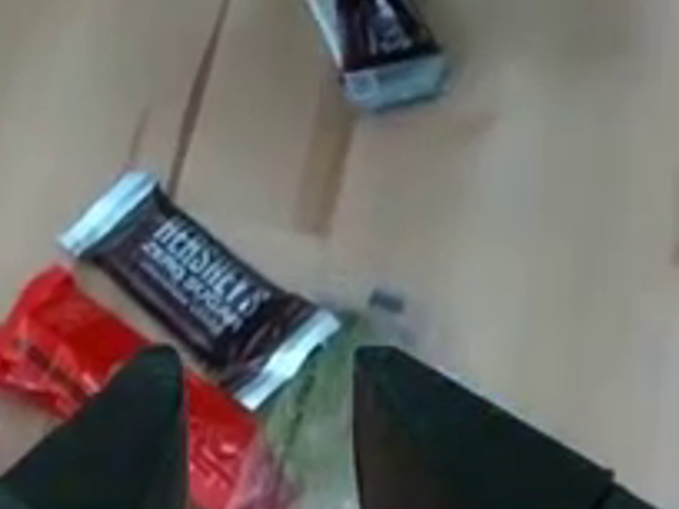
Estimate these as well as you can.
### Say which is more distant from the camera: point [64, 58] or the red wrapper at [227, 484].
Point [64, 58]

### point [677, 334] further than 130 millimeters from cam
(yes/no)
Yes

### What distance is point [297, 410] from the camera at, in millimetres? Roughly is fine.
269 millimeters

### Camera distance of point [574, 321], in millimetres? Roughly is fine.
290 millimeters

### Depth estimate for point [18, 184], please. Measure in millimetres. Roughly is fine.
290 millimeters

